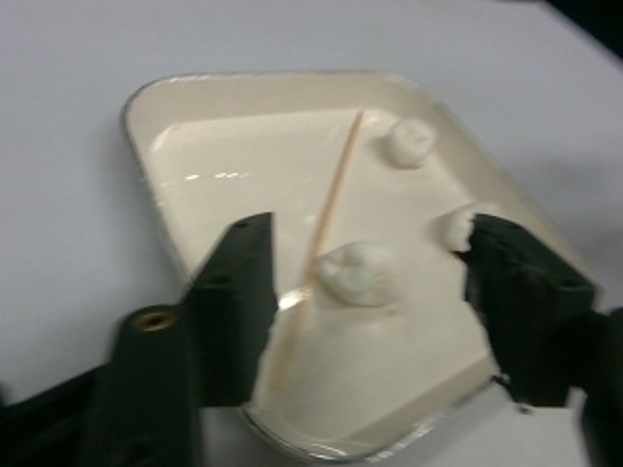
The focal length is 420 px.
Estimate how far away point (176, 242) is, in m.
0.12
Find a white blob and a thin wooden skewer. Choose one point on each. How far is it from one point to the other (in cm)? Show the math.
White blob: at (359, 273), depth ~ 14.4 cm
Thin wooden skewer: at (283, 357), depth ~ 12.9 cm
Difference across the image ~ 3.4 cm
Depth difference = 14.4 - 12.9 = 1.5 cm
Distance = sqrt(difference across the image**2 + depth difference**2) = sqrt(3.4**2 + 1.5**2) = 3.7 cm
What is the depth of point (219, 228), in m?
0.15
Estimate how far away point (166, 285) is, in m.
0.13
